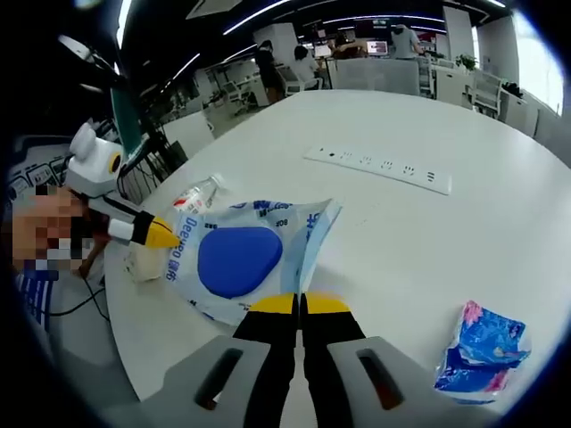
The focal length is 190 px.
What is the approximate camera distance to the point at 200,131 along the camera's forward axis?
176.1 cm

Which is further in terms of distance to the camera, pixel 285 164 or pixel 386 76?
pixel 386 76

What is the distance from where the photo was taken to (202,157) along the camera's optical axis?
56.4cm

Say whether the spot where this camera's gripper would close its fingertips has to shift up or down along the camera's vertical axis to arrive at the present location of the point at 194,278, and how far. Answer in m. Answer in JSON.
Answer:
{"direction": "down", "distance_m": 0.020}

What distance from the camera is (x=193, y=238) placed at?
0.21 m

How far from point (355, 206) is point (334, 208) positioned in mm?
124

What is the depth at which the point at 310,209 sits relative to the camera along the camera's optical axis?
15.9 cm

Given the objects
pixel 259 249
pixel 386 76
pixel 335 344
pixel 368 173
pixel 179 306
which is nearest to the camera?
pixel 335 344

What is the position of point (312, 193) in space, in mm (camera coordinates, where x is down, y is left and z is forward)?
(-25, -27, 301)

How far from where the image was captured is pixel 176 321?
0.19 m

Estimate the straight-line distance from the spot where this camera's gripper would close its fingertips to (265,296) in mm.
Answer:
36

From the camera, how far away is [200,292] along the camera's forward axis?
151 millimetres

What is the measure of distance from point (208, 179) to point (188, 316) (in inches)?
10.05

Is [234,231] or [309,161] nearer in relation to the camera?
[234,231]

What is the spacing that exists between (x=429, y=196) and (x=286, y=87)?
9.543 feet

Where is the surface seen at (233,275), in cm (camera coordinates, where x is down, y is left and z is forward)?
(5.7, 5.3, 14.7)

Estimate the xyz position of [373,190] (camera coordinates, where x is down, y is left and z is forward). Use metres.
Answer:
(-0.028, -0.120, 0.272)

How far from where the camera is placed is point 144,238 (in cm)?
16.2

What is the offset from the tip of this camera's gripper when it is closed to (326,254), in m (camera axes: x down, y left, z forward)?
(0.000, -0.025, 0.092)

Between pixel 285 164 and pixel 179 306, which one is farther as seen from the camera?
pixel 285 164

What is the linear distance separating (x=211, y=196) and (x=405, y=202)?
337mm

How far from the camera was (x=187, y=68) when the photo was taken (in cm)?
344.8

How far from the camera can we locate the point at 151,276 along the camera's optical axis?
0.23 metres

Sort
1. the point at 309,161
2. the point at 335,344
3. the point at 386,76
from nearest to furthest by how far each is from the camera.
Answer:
the point at 335,344 → the point at 309,161 → the point at 386,76

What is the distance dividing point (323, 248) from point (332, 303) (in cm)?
14.1

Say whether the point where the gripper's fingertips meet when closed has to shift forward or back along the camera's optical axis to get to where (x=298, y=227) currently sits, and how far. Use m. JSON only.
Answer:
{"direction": "forward", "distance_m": 0.029}

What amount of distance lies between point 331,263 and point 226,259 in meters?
0.12
